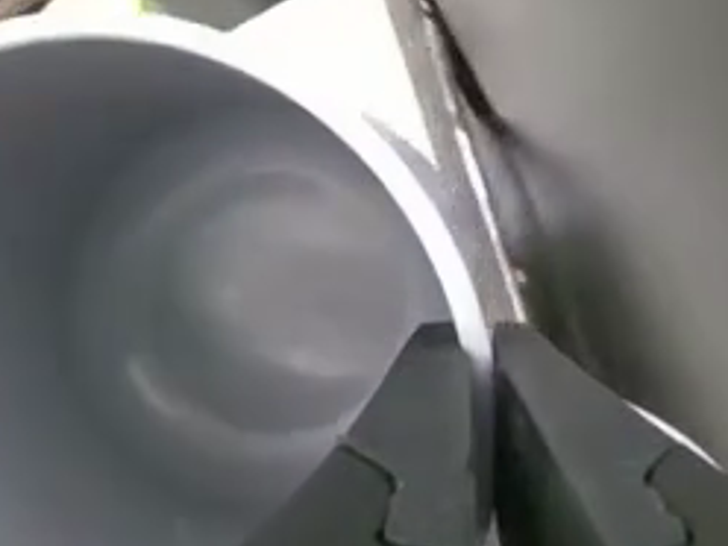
1. Is point (130, 42) nearer than 30 cm to the camera or not? Answer yes or no.
yes
2. Need depth of point (717, 383) from the camera. Give it in cm.
41.2
3. farther from camera: point (277, 459) than point (544, 124)? Answer yes or no.
no
